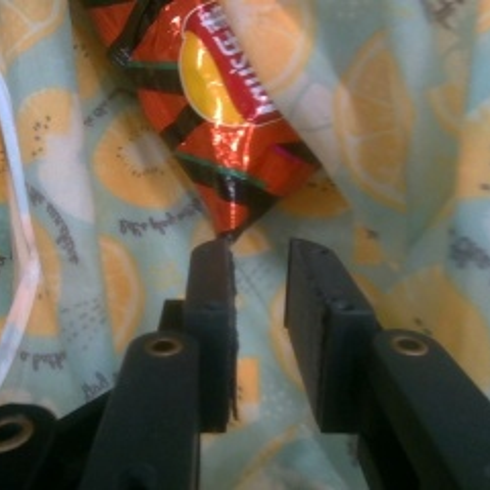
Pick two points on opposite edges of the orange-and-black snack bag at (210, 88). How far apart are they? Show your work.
Physical span: about 3.8 cm
Opposite edges: (151, 124), (247, 66)
Apparent span = sqrt((247 - 151)^2 + (124 - 66)^2) = 112 px
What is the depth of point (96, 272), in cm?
15.4
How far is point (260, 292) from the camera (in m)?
0.164
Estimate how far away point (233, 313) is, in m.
0.084
